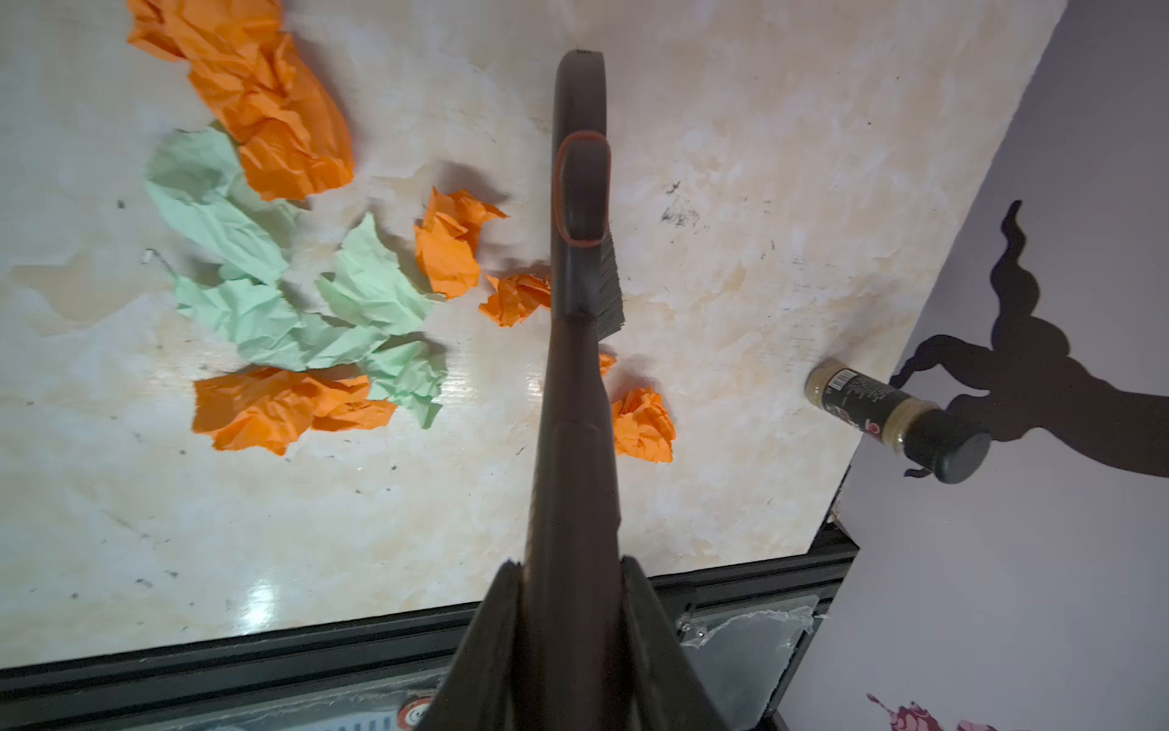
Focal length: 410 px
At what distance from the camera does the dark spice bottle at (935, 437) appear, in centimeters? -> 25.7 cm
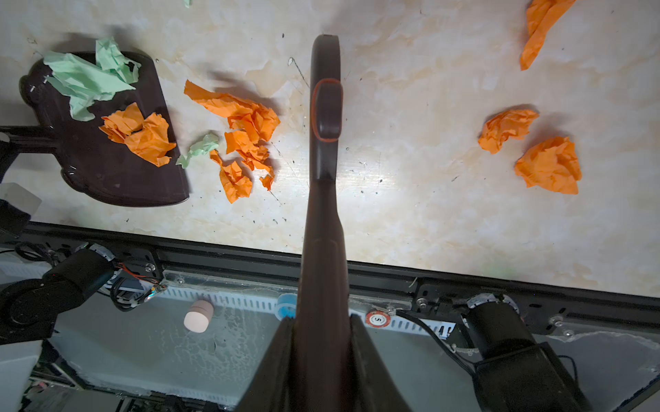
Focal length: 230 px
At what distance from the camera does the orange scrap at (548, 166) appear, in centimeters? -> 21.8 cm
